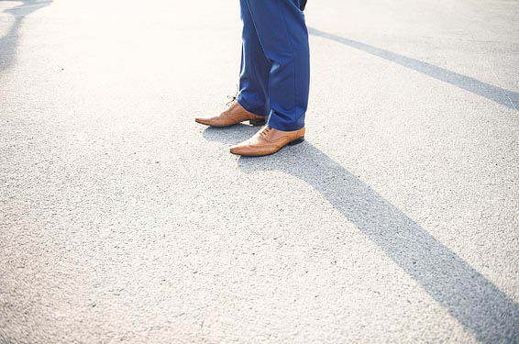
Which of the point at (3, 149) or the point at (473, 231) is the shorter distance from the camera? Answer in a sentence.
Looking at the point at (3, 149) and the point at (473, 231), the camera sits closer to the point at (473, 231).
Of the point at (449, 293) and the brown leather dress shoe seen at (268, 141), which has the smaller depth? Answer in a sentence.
Looking at the point at (449, 293) and the brown leather dress shoe seen at (268, 141), what sits nearer the lens is the point at (449, 293).
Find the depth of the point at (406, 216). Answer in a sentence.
The camera's distance to the point at (406, 216) comes out to 4.3 feet.
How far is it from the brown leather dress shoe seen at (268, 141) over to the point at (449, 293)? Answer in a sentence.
Going straight from the brown leather dress shoe seen at (268, 141) to the point at (449, 293) covers 2.7 feet.
